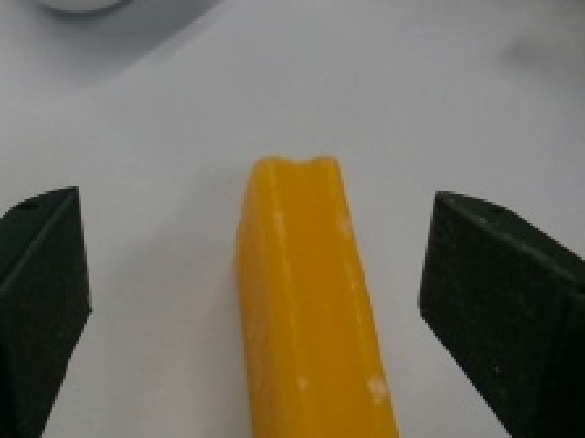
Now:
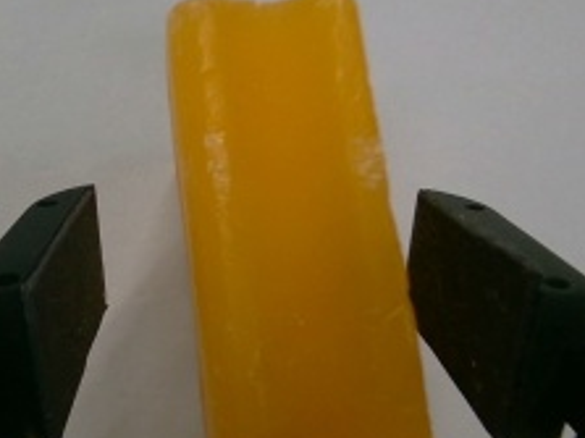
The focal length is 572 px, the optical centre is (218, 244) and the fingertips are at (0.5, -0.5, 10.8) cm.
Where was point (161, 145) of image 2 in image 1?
[225, 248]
